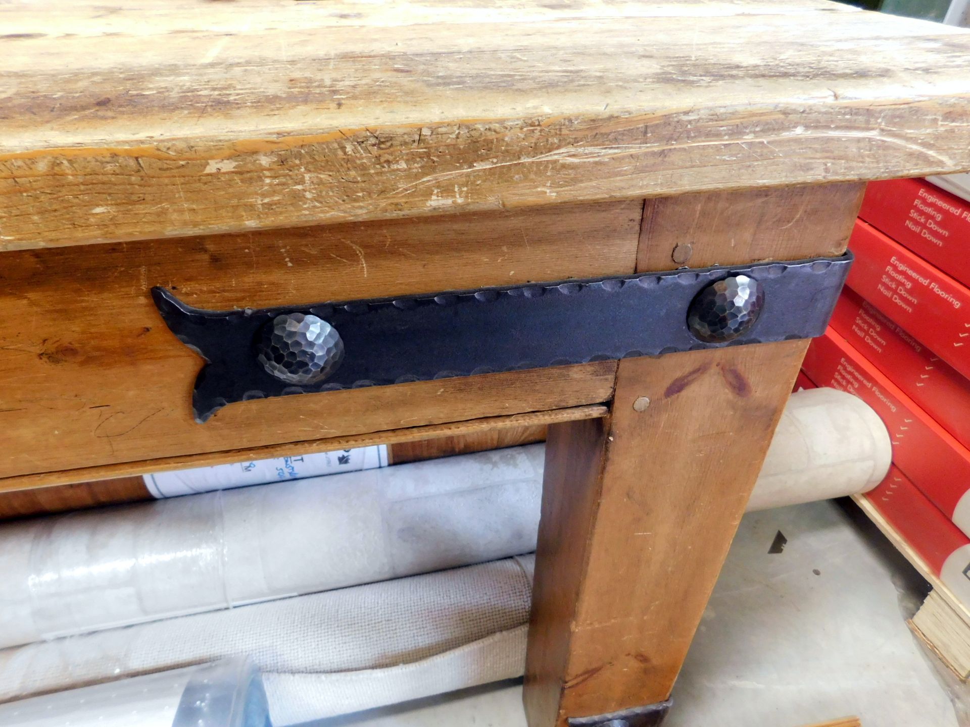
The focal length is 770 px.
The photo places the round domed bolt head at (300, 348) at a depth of 0.322 m.
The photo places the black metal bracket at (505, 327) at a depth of 0.345 m.
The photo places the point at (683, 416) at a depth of 0.424 m.
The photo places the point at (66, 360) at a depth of 0.324 m.
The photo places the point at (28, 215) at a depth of 0.270 m.
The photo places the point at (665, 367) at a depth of 0.394 m.
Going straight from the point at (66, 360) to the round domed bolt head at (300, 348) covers 0.099 m.
